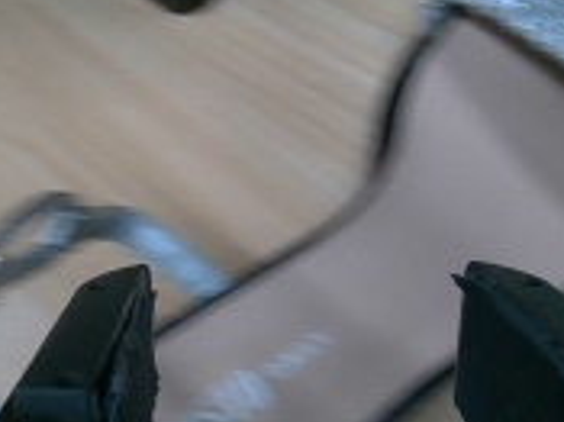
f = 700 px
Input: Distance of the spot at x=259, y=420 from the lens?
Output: around 0.150 m
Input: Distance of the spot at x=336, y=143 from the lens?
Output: around 0.217 m
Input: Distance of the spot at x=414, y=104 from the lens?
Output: around 0.203 m
